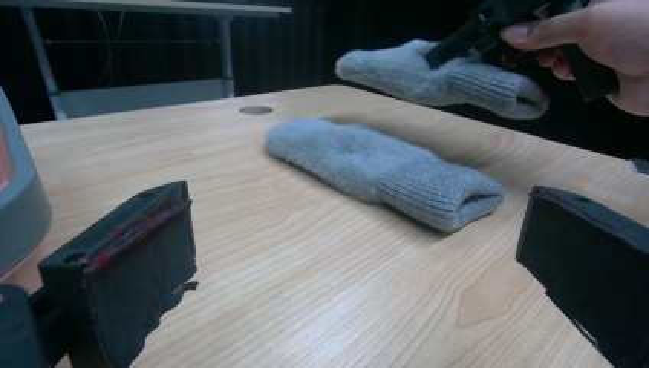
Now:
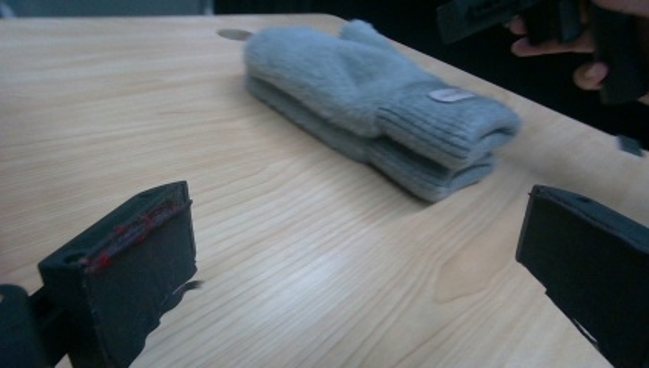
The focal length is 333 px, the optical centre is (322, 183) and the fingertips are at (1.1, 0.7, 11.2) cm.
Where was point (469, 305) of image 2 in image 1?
[494, 328]
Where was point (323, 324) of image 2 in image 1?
[349, 351]
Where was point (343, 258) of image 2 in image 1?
[364, 291]
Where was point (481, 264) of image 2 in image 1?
[502, 289]
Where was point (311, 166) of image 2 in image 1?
[330, 213]
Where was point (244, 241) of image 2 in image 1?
[270, 282]
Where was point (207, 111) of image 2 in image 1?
[233, 174]
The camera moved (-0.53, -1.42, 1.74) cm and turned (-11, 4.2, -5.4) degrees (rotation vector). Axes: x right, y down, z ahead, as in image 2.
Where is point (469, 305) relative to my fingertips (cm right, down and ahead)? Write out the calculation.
Match in image 1: (494, 328)
Lens distortion: small
Without the rotation = (494, 328) rotated by (11, -4.2, 5.4) degrees = (444, 266)
Parallax in y = 266 - 305 = -39 px
Pixels from centre = 266 - 183 = 83 px
Depth = (focal length * move down - pixels from centre * move ahead) / parallax = (333 * (-1.42) - 83 * 1.74) / (-39) = (-472.86 - 144.42) / (-39) = -617.28 / (-39) = 15.8 cm
Right of the camera = (x - centre x) * depth / focal length = (469 - 322) * 15.8 / 333 = 7.0 cm
Down from the camera = (y - centre y) * depth / focal length = (305 - 183) * 15.8 / 333 = 5.8 cm
From the fingertips = (right, down, depth) - fingertips = (7.0, 5.8, 15.8) - (1.1, 0.7, 11.2) = (5.9, 5.1, 4.6) cm
Would closing now pinch that exact spot? no
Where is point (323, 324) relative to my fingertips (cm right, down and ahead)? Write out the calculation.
Match in image 1: (349, 351)
Lens distortion: small
Without the rotation = (349, 351) rotated by (11, -4.2, 5.4) degrees = (312, 277)
Parallax in y = 277 - 324 = -47 px
Pixels from centre = 277 - 183 = 94 px
Depth = (focal length * move down - pixels from centre * move ahead) / parallax = (333 * (-1.42) - 94 * 1.74) / (-47) = (-472.86 - 163.56) / (-47) = -636.42 / (-47) = 13.5 cm
Right of the camera = (x - centre x) * depth / focal length = (323 - 322) * 13.5 / 333 = 0.0 cm
Down from the camera = (y - centre y) * depth / focal length = (324 - 183) * 13.5 / 333 = 5.7 cm
From the fingertips = (right, down, depth) - fingertips = (0.0, 5.7, 13.5) - (1.1, 0.7, 11.2) = (-1.1, 5.0, 2.3) cm
Would closing now pinch that exact spot? no
